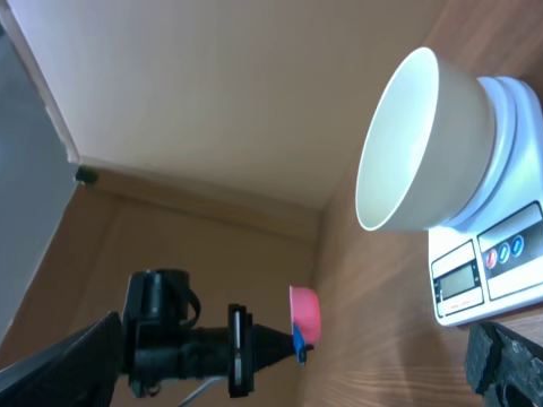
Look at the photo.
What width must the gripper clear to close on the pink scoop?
about 0.034 metres
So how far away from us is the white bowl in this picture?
about 0.252 metres
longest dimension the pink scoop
about 0.066 metres
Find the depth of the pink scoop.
about 0.451 metres
